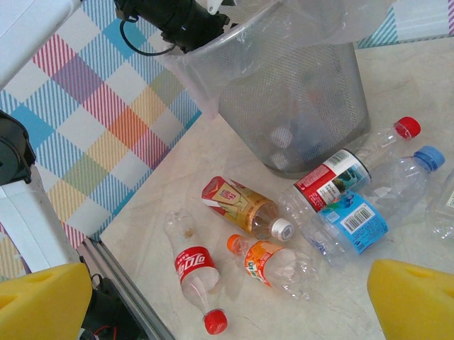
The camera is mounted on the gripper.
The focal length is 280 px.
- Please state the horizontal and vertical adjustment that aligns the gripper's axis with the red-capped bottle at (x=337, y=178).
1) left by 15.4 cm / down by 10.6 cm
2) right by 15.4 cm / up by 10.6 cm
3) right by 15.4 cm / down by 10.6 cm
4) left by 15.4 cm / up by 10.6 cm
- 3) right by 15.4 cm / down by 10.6 cm
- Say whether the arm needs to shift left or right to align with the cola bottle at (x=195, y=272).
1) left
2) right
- 1) left
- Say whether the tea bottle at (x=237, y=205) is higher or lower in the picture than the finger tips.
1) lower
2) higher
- 2) higher
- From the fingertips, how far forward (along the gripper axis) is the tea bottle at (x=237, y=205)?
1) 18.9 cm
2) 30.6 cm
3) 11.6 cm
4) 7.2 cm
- 2) 30.6 cm
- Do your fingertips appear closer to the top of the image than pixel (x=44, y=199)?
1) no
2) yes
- 1) no
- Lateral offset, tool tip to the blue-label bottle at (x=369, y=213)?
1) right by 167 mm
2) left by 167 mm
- 1) right by 167 mm
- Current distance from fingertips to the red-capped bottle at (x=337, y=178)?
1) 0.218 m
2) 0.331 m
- 2) 0.331 m
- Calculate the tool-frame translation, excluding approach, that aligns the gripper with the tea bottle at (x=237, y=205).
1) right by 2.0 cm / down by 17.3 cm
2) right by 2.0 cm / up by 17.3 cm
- 1) right by 2.0 cm / down by 17.3 cm
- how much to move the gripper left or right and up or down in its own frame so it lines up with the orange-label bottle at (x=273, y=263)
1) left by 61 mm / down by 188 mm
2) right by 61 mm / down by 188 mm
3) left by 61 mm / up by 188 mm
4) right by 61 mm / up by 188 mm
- 2) right by 61 mm / down by 188 mm
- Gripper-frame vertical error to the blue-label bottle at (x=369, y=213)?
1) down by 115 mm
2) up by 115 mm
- 1) down by 115 mm
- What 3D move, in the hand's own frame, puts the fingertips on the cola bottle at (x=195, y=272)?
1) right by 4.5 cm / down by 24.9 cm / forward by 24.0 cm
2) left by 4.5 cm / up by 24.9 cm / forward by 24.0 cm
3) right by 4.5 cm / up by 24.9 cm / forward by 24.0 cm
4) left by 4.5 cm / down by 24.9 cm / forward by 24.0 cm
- 4) left by 4.5 cm / down by 24.9 cm / forward by 24.0 cm
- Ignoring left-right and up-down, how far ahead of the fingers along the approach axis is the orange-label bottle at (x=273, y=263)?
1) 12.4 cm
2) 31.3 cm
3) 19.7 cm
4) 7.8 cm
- 3) 19.7 cm
